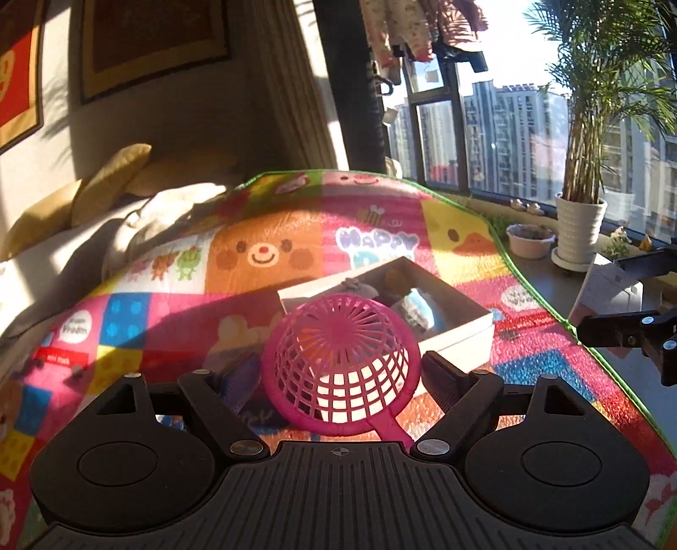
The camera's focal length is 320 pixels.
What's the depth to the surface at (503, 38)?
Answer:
1.458 m.
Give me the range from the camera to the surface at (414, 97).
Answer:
2.779 m.
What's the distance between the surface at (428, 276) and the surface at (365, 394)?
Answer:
0.296 m.
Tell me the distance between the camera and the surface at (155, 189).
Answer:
0.917 m.
